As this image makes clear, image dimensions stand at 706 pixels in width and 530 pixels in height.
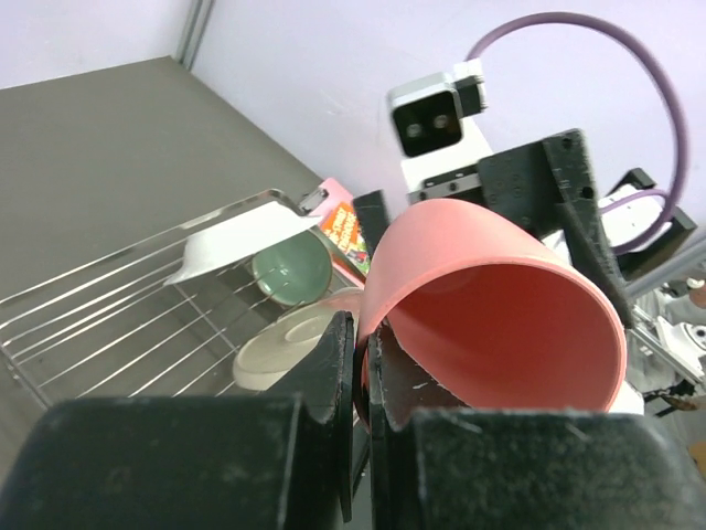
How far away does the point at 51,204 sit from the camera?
22.03 inches

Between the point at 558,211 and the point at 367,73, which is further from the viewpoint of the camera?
the point at 367,73

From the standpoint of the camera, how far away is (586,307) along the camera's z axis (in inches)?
5.09

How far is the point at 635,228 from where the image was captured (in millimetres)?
446

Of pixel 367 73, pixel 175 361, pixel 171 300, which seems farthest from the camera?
pixel 367 73

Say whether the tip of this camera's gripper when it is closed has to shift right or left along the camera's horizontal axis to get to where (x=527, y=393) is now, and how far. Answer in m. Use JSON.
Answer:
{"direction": "right", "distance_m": 0.057}

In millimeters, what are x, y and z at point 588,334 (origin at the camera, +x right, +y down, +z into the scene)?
(70, 21, 131)

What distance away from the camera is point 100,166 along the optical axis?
0.639m

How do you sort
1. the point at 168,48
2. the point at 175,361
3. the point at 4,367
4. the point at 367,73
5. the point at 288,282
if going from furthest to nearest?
the point at 168,48 > the point at 367,73 > the point at 288,282 > the point at 175,361 > the point at 4,367

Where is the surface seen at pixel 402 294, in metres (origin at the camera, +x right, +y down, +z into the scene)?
(0.011, 0.007, 0.110)

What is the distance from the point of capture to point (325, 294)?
708mm

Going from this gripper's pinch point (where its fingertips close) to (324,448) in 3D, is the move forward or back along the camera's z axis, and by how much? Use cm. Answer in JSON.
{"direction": "back", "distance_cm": 10.2}

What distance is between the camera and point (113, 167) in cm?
65.0

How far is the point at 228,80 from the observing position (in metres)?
0.927

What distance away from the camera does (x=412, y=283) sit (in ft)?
0.360

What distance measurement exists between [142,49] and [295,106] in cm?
30.7

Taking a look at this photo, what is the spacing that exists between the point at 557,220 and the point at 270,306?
47.7 centimetres

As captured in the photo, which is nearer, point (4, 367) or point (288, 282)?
point (4, 367)

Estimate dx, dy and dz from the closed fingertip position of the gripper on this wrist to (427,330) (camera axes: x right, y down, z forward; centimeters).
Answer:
(3.0, 1.0, 4.3)

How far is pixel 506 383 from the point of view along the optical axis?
157 mm

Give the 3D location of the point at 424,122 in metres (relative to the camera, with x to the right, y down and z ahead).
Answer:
(0.042, -0.091, 0.273)

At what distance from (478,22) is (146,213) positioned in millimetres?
613

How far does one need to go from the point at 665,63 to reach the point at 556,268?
75.8 centimetres

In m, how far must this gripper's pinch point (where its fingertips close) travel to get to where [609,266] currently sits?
0.130

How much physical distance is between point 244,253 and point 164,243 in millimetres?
238
